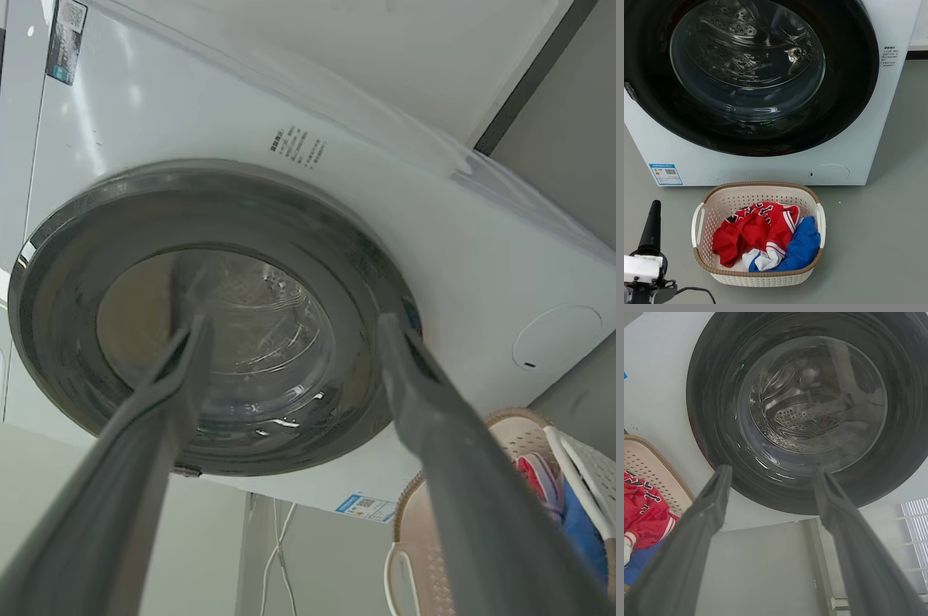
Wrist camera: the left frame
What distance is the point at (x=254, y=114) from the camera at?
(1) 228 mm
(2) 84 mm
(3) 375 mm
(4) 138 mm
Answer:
3
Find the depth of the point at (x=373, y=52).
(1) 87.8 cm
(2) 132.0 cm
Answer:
1
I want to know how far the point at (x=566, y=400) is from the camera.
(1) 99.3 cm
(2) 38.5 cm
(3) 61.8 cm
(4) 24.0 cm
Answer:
3
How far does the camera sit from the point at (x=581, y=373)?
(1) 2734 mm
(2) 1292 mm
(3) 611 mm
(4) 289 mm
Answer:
3
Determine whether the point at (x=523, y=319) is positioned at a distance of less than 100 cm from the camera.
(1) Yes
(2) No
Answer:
1
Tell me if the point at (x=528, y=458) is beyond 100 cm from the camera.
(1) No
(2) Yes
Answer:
1
